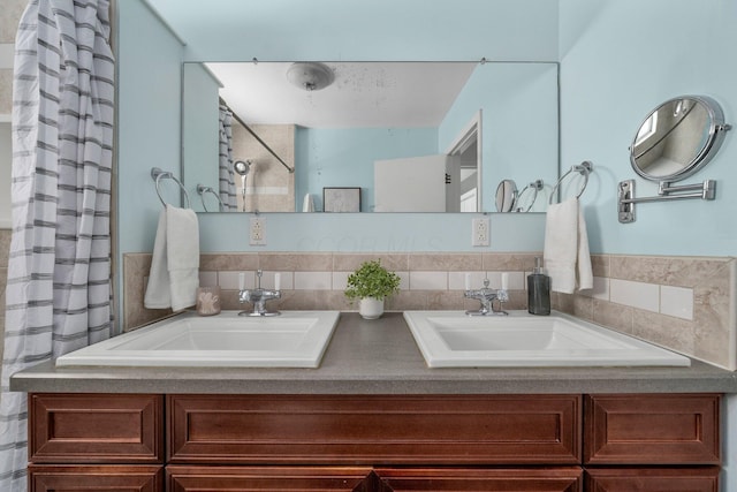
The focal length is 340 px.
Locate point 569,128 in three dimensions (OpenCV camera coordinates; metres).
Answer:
(0.83, -0.48, 1.42)

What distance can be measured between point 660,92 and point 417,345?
3.25ft

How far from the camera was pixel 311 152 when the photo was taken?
58.4 inches

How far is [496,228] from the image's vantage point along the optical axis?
1464 millimetres

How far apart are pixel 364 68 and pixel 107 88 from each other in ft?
3.03

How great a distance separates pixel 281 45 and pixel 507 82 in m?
0.99

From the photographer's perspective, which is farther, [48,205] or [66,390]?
[48,205]

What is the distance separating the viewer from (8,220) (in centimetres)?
120

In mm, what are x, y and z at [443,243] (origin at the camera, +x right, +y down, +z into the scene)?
(321, -10, 1462)

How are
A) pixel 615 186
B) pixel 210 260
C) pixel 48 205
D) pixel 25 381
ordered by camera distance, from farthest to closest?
pixel 210 260 > pixel 615 186 > pixel 48 205 > pixel 25 381

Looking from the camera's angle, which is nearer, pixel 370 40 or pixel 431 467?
pixel 431 467

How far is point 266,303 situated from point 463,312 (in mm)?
814

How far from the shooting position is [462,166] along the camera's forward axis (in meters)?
1.47

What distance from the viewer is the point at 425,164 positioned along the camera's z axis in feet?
4.82

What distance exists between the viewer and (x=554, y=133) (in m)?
1.48

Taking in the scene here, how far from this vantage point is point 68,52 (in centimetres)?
97

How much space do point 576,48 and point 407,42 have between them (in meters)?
0.67

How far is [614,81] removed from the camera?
45.0 inches

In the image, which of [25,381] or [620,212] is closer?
[25,381]

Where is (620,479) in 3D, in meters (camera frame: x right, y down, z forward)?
(0.57, 0.53, 0.78)

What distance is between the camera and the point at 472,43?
148cm

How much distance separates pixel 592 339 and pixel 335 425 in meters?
0.82

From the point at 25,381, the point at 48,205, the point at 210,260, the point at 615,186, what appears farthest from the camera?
the point at 210,260
